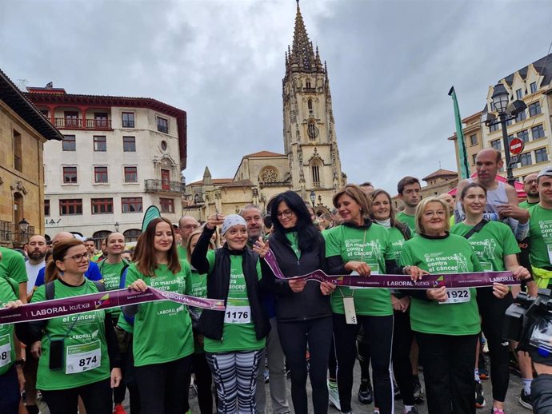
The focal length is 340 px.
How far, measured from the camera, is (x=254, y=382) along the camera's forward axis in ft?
11.2

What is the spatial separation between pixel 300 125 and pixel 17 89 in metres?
55.6

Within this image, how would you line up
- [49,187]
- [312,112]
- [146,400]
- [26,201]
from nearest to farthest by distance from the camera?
[146,400] < [26,201] < [49,187] < [312,112]

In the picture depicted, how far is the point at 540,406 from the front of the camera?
168cm

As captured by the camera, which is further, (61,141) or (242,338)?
(61,141)

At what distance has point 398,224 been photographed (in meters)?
4.61

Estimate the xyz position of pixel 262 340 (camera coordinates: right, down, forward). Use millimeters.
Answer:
(-135, 1359, 3457)

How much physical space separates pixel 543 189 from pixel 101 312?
503 cm

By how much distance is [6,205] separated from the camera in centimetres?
1644

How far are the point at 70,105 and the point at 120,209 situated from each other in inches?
474

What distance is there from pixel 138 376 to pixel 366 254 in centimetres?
259

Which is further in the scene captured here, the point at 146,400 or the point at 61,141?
the point at 61,141

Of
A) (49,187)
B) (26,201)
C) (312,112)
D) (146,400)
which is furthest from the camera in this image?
(312,112)

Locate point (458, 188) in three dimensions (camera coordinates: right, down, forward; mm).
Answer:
(2480, -255, 4598)

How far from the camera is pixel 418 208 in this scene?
371 centimetres

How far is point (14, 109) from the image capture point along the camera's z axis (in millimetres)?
17781

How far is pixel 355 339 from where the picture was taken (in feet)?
11.9

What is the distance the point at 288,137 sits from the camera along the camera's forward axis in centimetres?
7150

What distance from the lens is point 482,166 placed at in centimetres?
469

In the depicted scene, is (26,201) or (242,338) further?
(26,201)

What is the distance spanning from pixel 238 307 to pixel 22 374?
2782 mm

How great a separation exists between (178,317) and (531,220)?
4250 millimetres

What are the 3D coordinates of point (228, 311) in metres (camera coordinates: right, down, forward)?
(-0.48, 1.06, 3.43)
